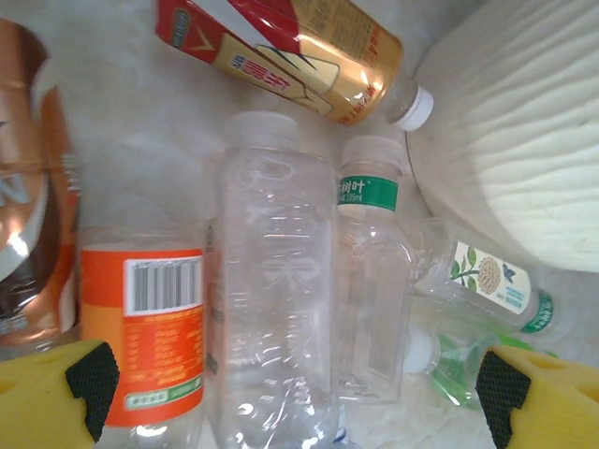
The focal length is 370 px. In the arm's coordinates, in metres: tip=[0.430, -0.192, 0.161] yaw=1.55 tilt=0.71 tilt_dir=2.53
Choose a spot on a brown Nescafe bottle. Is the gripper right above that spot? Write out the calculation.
Brown Nescafe bottle: pixel (38, 180)
Going straight down, the gripper lands at: (219, 321)
Gap right in the image ≈ -0.075 m
Gap up in the image ≈ 0.060 m
Image right, in the arm's axes = (cos(yaw), sin(yaw)) = (cos(1.55), sin(1.55)) = (0.021, 1.000)
Image up, in the arm's axes = (-sin(yaw), cos(yaw)) = (-1.000, 0.021)
Move = gap right × image right + gap up × image up = -0.075 × (0.021, 1.000) + 0.060 × (-1.000, 0.021) = (-0.062, -0.074) m
New position = tip + move = (0.430, -0.192) + (-0.062, -0.074) = (0.368, -0.266) m
Length of the move = √((-0.062)² + (-0.074)²) = 0.097 m
Lined up (within 0.02 m)? 0.097 ≥ 0.02, so no
